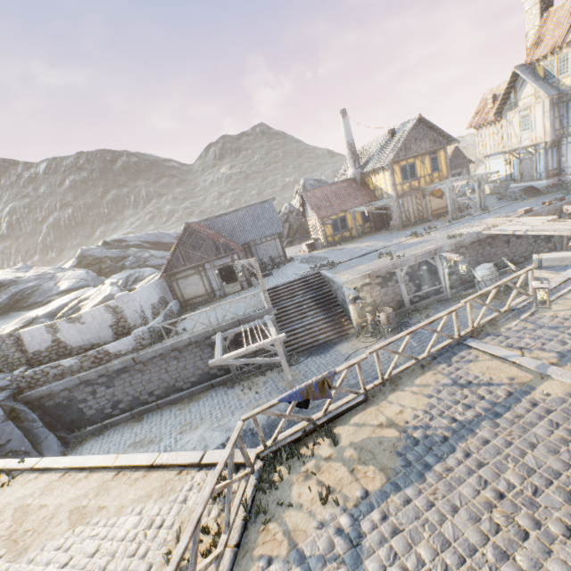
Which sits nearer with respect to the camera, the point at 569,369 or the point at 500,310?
the point at 569,369

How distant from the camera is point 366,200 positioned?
92.9ft

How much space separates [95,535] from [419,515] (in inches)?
260

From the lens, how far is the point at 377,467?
5.71m

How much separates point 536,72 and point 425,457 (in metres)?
30.3

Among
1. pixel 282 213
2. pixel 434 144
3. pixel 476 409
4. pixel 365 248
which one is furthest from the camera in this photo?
pixel 282 213

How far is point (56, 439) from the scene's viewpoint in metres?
14.4

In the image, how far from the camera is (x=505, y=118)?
24781mm

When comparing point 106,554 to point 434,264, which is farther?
point 434,264

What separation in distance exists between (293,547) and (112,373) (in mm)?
14479

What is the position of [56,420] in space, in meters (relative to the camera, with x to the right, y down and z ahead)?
(-12.31, 7.27, 15.35)

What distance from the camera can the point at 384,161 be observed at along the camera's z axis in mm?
25000

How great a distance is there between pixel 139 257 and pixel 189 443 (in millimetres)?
28198

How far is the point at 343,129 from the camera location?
28.6 m

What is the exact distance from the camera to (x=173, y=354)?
1609 centimetres

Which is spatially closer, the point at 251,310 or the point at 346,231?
the point at 251,310

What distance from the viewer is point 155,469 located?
289 inches

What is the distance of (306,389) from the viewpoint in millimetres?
6824

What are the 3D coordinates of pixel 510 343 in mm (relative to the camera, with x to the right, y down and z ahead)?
(6257, 1623, 7930)

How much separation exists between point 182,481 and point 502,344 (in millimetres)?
9104

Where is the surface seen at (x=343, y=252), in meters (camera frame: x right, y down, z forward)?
(5.03, -2.88, 24.56)

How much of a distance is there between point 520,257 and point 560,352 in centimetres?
1540

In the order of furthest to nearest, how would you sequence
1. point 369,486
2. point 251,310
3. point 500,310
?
point 251,310 → point 500,310 → point 369,486
